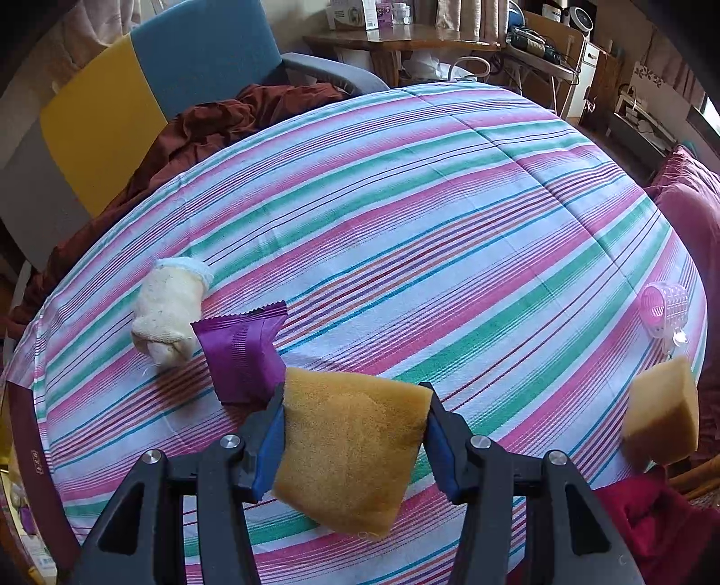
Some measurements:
Q: Where in the image do you see a sponge, and how far from the camera (in inches)? Don't guess: give 'NOT_FOUND' if it isn't shown.
A: (351, 450), 3.8 in
Q: Between the point at (335, 360) and the point at (409, 360), how far is it? Tell me briefly.
A: Roughly 1.7 in.
